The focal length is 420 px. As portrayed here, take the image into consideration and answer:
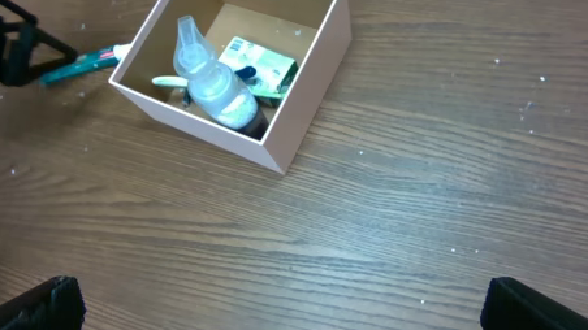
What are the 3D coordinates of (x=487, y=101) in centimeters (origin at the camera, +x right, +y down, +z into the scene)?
(20.4, -6.7, 45.1)

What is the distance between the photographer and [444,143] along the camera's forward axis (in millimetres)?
446

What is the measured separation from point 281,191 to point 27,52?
0.30m

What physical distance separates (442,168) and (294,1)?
24.6cm

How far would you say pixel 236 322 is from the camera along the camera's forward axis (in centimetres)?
43.0

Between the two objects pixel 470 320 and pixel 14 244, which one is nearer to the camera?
pixel 470 320

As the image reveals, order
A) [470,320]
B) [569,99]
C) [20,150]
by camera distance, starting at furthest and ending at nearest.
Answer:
[20,150], [569,99], [470,320]

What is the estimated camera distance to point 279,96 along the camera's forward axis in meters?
0.47

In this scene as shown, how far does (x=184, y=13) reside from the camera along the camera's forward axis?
48.6 cm

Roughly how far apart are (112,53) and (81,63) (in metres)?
0.05

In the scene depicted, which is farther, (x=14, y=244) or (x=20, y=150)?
(x=20, y=150)

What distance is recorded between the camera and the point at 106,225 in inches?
19.23

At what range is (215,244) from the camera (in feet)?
1.50

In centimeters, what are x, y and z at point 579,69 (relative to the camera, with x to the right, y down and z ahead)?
(29.7, -10.0, 44.4)

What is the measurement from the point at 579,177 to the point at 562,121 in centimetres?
5.9

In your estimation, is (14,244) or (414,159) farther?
(14,244)

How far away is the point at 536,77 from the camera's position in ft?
1.48

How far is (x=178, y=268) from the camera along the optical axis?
457mm

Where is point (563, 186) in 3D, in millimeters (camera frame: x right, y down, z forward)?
(258, 20, 413)

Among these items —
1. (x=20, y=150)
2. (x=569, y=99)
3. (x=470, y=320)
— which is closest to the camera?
(x=470, y=320)

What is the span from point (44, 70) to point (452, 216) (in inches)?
17.98

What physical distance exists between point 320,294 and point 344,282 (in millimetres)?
26

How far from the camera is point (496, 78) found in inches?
18.00
